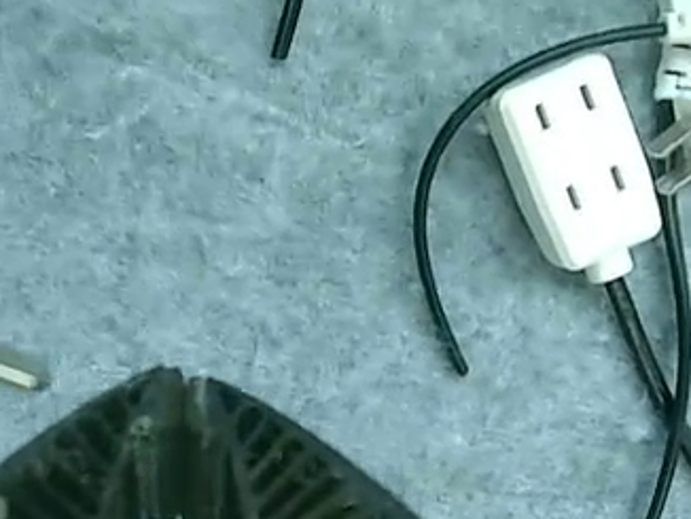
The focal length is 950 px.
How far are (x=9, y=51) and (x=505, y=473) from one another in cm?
17.8

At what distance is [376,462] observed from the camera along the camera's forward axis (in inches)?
10.61

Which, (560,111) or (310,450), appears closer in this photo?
(310,450)

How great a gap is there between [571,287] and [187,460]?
18.0 centimetres

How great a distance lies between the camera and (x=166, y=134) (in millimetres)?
253

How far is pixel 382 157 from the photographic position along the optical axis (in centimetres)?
26.1

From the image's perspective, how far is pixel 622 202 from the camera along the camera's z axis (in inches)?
9.81

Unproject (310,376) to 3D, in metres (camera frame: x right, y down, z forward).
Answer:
(-0.010, 0.032, 0.265)

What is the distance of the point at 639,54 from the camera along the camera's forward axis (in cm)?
26.5

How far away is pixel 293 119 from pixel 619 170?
8.4cm

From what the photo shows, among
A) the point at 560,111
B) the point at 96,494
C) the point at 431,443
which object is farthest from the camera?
the point at 431,443

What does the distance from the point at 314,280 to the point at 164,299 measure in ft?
0.136

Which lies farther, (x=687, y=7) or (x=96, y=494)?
(x=687, y=7)

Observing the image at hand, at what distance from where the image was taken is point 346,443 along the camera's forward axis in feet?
0.878

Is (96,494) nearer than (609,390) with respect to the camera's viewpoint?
Yes

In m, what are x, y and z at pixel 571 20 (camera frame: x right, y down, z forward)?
(0.060, -0.064, 0.261)

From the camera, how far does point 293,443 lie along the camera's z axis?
10.6 cm

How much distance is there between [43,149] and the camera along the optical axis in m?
0.250

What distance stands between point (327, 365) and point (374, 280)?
27 mm

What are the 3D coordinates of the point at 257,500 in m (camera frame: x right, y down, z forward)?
(-0.009, 0.025, 0.099)

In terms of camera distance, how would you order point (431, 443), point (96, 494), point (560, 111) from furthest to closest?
point (431, 443)
point (560, 111)
point (96, 494)

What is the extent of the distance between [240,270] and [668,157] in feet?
0.387

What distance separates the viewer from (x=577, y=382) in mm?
273
